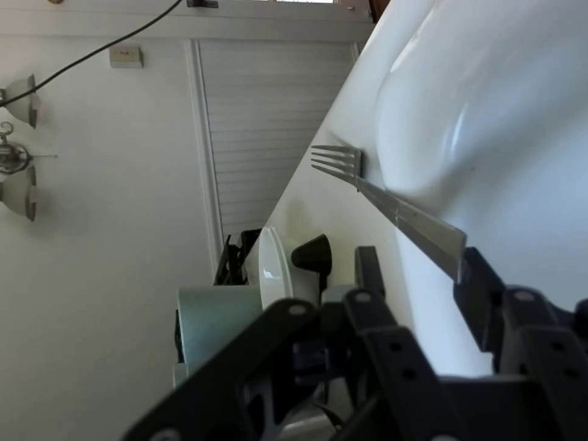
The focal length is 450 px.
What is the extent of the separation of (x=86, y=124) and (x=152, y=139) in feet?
0.804

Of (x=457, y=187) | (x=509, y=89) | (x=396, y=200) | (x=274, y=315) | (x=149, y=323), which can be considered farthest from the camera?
(x=149, y=323)

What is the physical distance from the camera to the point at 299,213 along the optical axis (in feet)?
1.544

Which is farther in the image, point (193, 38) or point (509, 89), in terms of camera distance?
point (193, 38)

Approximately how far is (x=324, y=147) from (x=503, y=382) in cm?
28.0

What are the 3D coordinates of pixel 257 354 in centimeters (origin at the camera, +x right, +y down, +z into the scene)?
(-0.8, 3.0, 10.3)

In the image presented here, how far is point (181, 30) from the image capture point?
2048 millimetres

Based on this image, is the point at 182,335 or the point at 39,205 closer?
the point at 182,335

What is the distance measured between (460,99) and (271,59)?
209.6cm

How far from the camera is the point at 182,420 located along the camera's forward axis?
8.5 cm

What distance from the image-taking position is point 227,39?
2104mm

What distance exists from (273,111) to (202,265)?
0.773 m

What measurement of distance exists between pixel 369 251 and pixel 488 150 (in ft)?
0.229

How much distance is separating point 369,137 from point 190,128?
179.3cm

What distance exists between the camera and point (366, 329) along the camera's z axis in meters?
0.104

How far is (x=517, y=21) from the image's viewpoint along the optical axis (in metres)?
0.146

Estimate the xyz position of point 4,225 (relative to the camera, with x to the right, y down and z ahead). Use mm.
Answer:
(-1018, 19, 1694)

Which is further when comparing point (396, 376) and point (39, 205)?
point (39, 205)

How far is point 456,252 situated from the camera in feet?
0.543

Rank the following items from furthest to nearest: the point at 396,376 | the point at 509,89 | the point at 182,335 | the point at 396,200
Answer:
the point at 182,335 → the point at 396,200 → the point at 509,89 → the point at 396,376

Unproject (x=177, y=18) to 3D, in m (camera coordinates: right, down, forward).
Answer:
(-0.510, -0.896, 2.058)

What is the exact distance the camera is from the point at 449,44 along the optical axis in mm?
173

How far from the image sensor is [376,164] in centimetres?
26.8
